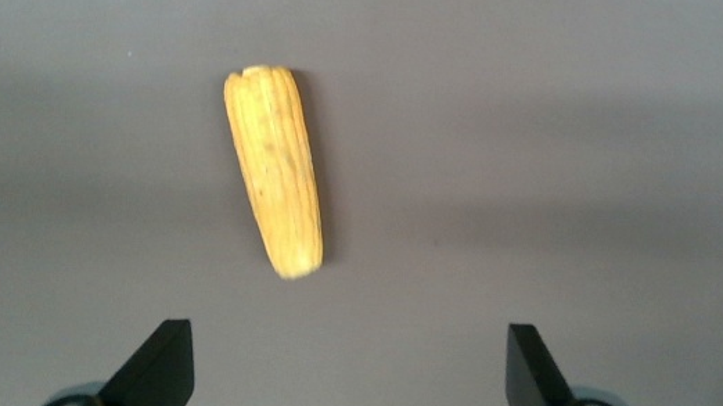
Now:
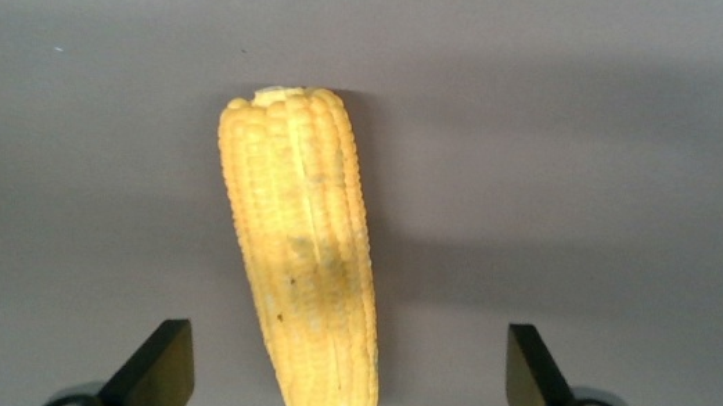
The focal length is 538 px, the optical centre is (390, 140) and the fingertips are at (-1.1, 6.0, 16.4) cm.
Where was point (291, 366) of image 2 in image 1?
[268, 223]
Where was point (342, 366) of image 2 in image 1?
[297, 221]
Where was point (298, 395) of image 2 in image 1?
[273, 242]
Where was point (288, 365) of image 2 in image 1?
[267, 222]
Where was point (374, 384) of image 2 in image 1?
[318, 237]
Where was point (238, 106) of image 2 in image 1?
[234, 77]
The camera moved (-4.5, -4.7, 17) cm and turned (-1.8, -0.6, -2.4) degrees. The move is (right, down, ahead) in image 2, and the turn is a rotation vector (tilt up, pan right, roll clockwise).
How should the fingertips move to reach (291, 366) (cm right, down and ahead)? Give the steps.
Same point in image 1: (268, 223)
Lens distortion: small
With the camera's turn undone = (268, 223) rotated by (1.8, 0.6, 2.4) degrees = (271, 201)
Shift in y = 201 - 366 = -165 px
Pixels from centre = 201 - 140 = 61 px
Depth = (focal length * move down - pixels from centre * move ahead) / shift = (538 * (-4.7) - 61 * 17) / (-165) = (-2528.6 - 1037) / (-165) = -3565.6 / (-165) = 21.6 cm
Right of the camera = (x - centre x) * depth / focal length = (291 - 390) * 21.6 / 538 = -4.0 cm
Down from the camera = (y - centre y) * depth / focal length = (366 - 140) * 21.6 / 538 = 9.1 cm
From the fingertips = (right, down, depth) - fingertips = (-4.0, 9.1, 21.6) - (-1.1, 6.0, 16.4) = (-2.9, 3.1, 5.2) cm
Would the fingertips close on that exact spot? no
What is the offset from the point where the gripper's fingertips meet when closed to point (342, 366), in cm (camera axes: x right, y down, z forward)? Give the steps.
Same point in image 1: (297, 221)
Lens distortion: small
With the camera's turn undone = (297, 221) rotated by (1.8, 0.6, 2.4) degrees = (300, 200)
Shift in y = 200 - 366 = -166 px
Pixels from centre = 200 - 140 = 60 px
Depth = (focal length * move down - pixels from centre * move ahead) / shift = (538 * (-4.7) - 60 * 17) / (-166) = (-2528.6 - 1020) / (-166) = -3548.6 / (-166) = 21.4 cm
Right of the camera = (x - centre x) * depth / focal length = (342 - 390) * 21.4 / 538 = -1.9 cm
Down from the camera = (y - centre y) * depth / focal length = (366 - 140) * 21.4 / 538 = 9.0 cm
From the fingertips = (right, down, depth) - fingertips = (-1.9, 9.0, 21.4) - (-1.1, 6.0, 16.4) = (-0.8, 3.0, 5.0) cm
Would the fingertips close on that exact spot? no
